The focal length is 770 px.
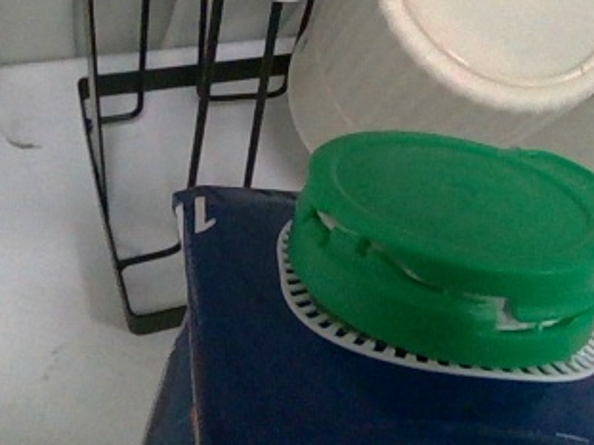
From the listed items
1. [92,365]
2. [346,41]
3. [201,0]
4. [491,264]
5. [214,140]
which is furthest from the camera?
[214,140]

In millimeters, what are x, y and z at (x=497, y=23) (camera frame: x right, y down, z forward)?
(50, -49, 186)

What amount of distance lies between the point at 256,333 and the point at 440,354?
0.054ft

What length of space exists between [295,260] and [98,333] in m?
0.226

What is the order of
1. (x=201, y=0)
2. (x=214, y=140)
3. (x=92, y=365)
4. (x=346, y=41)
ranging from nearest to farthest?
(x=346, y=41) → (x=92, y=365) → (x=201, y=0) → (x=214, y=140)

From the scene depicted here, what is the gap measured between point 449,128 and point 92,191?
178 mm

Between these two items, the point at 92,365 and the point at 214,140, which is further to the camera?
the point at 214,140

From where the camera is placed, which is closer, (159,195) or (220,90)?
(159,195)

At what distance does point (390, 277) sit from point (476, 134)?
0.140 metres

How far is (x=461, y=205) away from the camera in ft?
0.238

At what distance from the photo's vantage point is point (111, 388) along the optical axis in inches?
10.78

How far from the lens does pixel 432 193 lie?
2.92 inches

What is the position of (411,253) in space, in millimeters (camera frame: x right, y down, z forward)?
(10, 2, 65)

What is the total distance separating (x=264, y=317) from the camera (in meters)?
0.071

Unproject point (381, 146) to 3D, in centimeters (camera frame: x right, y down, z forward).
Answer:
(0.9, -0.8, 8.2)

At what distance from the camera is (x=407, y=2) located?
18.2 centimetres

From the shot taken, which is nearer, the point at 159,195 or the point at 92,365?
the point at 92,365

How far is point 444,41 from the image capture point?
18.2 centimetres

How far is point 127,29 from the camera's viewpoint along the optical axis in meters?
0.348

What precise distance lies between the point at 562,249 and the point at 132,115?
0.299 meters

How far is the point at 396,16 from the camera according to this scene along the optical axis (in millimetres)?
181

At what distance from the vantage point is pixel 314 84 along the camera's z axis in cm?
23.9
